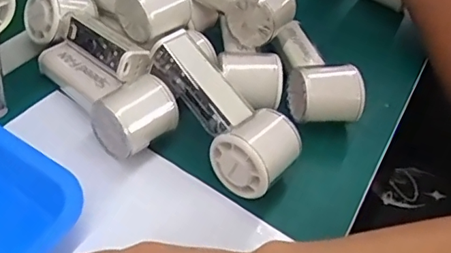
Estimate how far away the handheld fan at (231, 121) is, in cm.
43.1
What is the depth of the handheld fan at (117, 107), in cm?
46.2
